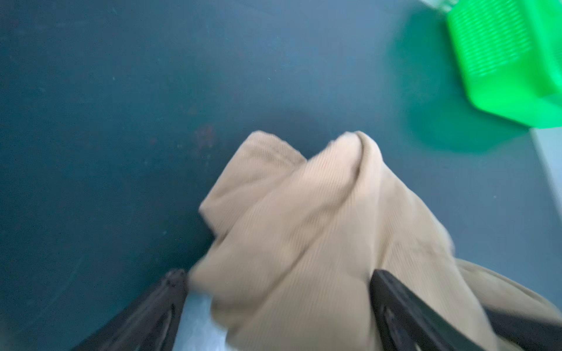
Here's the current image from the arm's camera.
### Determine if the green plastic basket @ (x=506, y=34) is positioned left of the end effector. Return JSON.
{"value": false}

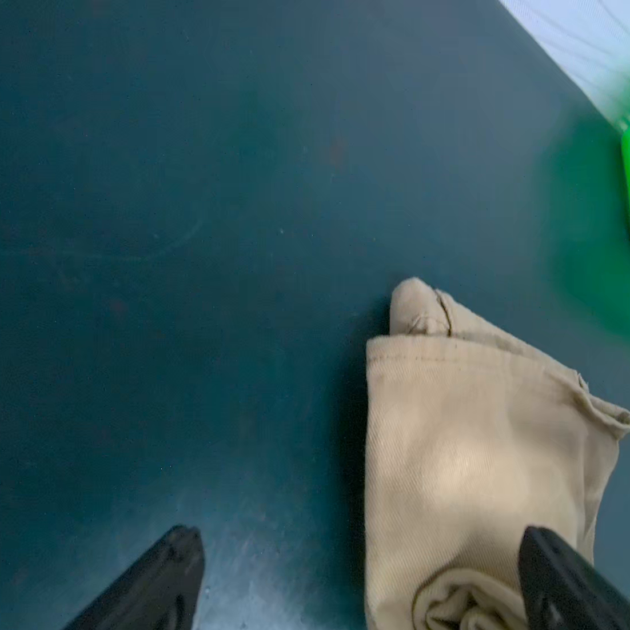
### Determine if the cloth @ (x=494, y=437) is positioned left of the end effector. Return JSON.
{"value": false}

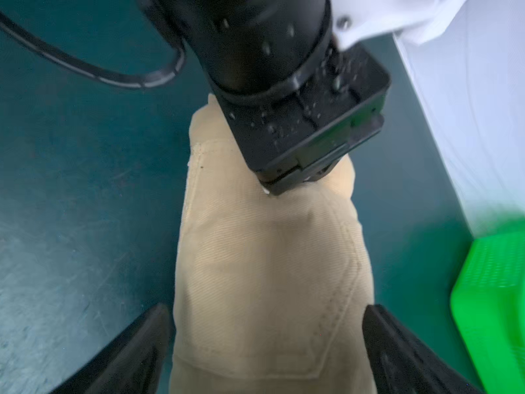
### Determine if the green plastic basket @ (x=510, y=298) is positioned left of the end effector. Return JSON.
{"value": false}

